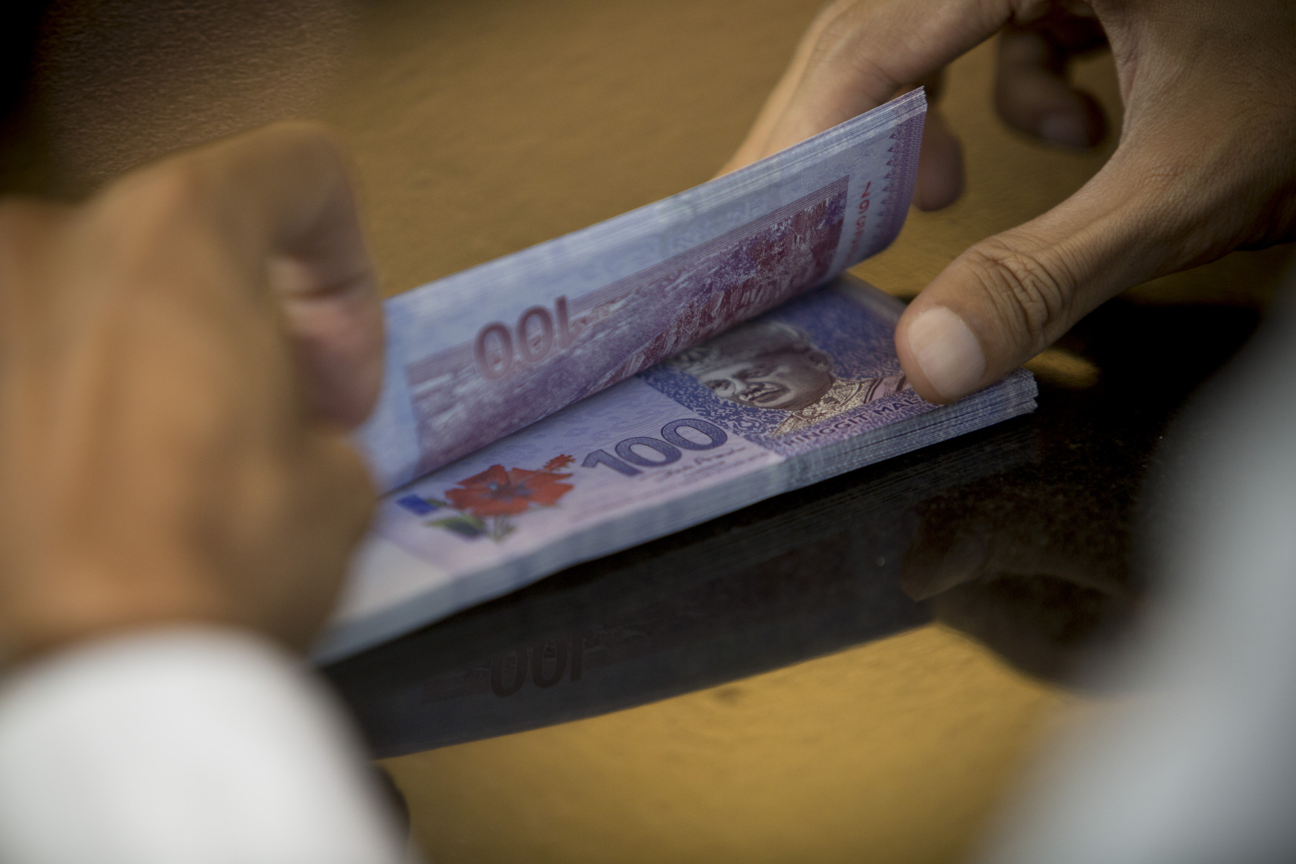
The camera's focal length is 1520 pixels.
Where along the depth axis is point (777, 519), counting from the camera?
23.7 cm
Calculate the distance from the purple banknote at (631, 289) to the banknote at (654, 459).
3.1 cm
Depth of the banknote at (654, 459) from the viewer?
24.5 cm
What distance separates the purple banknote at (631, 289) from the camera?
25.8 cm
From the camera, how far is point (1149, 188)?
27.5 cm
Check whether the distance from the camera to point (1179, 138) is below 48 cm.
Yes
How far apart are point (777, 519) and point (1179, 138) in real space, point to point?
11.1 cm
